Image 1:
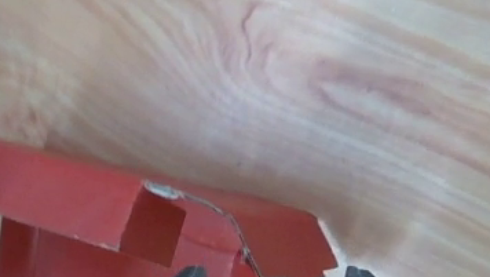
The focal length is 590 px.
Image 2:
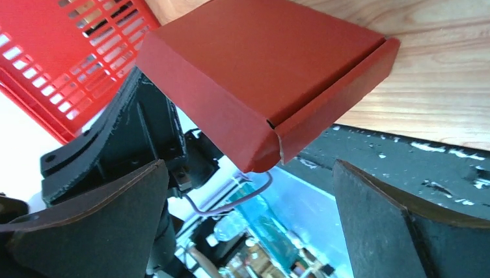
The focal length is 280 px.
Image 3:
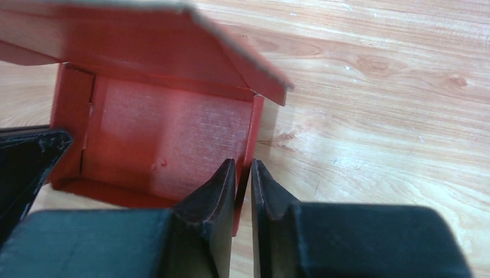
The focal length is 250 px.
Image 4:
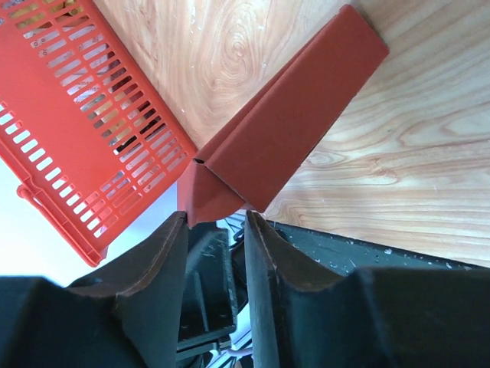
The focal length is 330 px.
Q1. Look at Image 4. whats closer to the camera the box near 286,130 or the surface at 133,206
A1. the box near 286,130

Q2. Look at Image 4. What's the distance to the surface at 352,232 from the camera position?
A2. 26.2cm

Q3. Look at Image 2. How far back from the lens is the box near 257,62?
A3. 14.0cm

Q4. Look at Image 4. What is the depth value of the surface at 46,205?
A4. 43.8cm

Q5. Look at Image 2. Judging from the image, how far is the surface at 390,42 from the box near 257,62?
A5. 6.5cm

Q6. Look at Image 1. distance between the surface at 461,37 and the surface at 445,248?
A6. 7.8cm

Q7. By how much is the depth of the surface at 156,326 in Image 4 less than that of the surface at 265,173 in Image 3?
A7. 4.2cm

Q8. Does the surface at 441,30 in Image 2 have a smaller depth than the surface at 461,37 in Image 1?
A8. yep

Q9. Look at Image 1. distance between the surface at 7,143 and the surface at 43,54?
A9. 11.1cm

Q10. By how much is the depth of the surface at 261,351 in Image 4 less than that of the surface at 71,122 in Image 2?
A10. 34.4cm

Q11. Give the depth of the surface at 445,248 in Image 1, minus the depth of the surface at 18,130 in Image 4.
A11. -20.7cm

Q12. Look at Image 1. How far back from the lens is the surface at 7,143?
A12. 21.2cm

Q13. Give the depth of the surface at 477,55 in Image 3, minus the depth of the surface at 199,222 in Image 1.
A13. -11.3cm

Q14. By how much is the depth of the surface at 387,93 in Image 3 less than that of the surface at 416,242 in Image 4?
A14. 4.7cm

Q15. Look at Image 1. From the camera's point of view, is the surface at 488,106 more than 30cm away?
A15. nope

